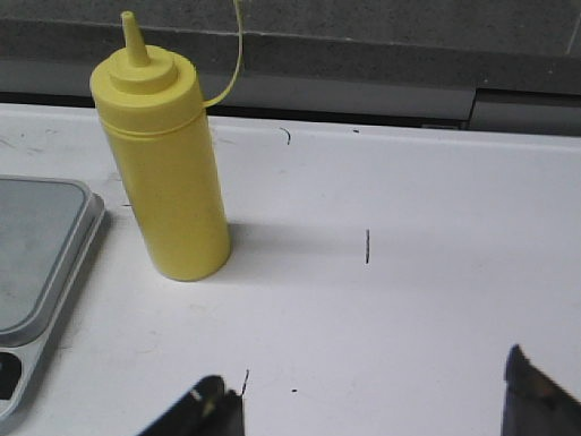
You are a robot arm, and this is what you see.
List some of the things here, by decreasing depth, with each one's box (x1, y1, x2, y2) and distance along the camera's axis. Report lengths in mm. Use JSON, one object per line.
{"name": "gray kitchen scale", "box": [0, 177, 104, 433], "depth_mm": 416}
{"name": "yellow squeeze bottle", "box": [91, 11, 231, 281], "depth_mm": 317}

